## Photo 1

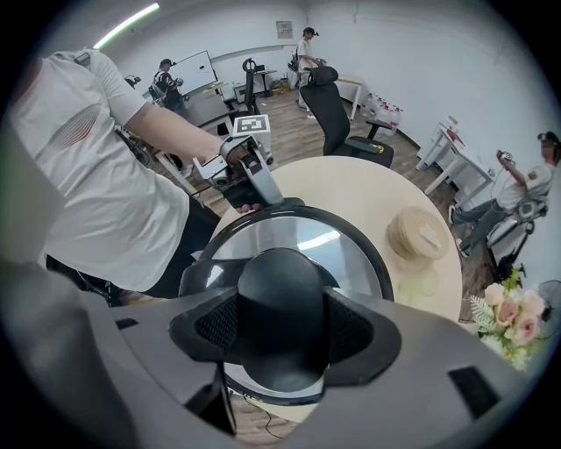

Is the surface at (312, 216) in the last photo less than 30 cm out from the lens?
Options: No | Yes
Yes
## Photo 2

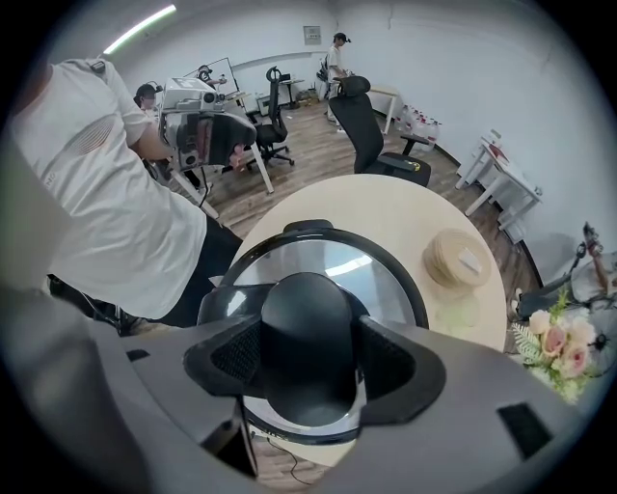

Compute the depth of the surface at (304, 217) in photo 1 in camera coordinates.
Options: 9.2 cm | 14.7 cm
14.7 cm
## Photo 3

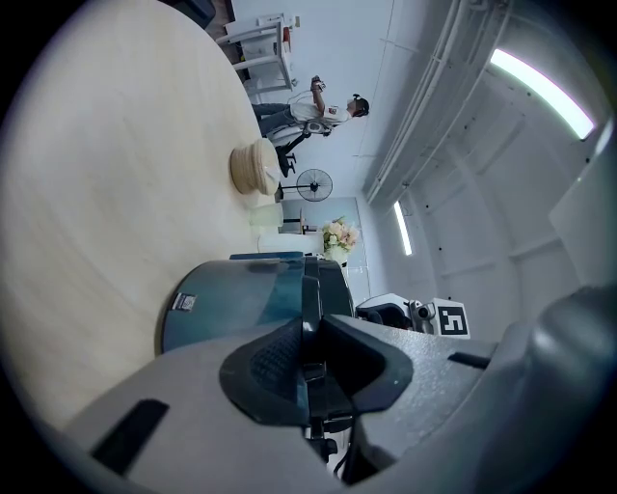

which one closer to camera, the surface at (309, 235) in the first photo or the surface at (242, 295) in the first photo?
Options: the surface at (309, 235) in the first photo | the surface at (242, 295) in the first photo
the surface at (242, 295) in the first photo
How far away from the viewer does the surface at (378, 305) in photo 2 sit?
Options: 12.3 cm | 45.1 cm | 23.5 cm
12.3 cm
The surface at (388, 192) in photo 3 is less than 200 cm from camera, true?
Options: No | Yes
No
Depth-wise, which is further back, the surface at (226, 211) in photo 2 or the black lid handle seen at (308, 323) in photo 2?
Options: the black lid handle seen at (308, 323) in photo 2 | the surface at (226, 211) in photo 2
the surface at (226, 211) in photo 2
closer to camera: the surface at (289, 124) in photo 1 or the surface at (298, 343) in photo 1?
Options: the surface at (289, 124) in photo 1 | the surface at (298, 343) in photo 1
the surface at (298, 343) in photo 1
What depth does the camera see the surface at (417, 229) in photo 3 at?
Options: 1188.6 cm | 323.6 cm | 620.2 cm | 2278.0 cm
323.6 cm
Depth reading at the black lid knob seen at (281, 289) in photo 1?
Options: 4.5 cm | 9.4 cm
9.4 cm
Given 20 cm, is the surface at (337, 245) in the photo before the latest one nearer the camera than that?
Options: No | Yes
Yes
